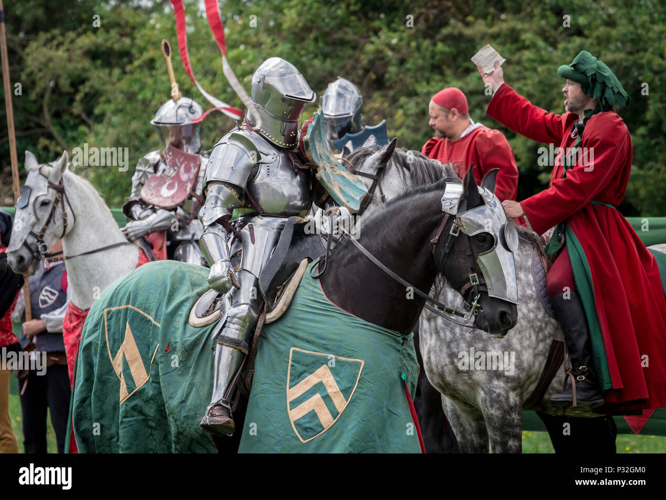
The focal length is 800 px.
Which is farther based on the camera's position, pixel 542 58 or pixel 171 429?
pixel 542 58

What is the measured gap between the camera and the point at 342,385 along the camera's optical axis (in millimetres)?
3438

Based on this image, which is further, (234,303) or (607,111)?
(607,111)

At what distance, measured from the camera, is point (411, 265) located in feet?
11.6

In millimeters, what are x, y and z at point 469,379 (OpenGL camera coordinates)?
(763, -723, -4466)

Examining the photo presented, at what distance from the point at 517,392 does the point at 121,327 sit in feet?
7.22

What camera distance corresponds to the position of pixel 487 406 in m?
4.41

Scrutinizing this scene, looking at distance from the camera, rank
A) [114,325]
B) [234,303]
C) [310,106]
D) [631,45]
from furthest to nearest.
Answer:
[310,106], [631,45], [114,325], [234,303]

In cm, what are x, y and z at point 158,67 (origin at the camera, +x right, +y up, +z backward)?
(-311, 323, -1416)

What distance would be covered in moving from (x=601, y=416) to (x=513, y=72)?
7.47 m

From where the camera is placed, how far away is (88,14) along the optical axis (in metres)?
19.7

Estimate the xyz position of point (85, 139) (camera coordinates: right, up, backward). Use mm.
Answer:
(-4916, 2188, -15878)

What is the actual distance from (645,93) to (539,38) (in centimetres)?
562

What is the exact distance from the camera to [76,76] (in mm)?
17588

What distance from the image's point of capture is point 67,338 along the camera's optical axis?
5.48m

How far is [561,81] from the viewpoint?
414 inches

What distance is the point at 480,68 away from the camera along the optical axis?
5.10 m

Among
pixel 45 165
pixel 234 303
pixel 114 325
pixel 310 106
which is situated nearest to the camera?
pixel 234 303

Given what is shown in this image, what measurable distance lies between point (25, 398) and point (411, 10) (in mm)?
9559

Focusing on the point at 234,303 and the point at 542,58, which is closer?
the point at 234,303

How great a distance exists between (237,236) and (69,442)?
193cm

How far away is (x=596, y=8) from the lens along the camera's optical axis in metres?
11.0

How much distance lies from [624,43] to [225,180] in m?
8.48
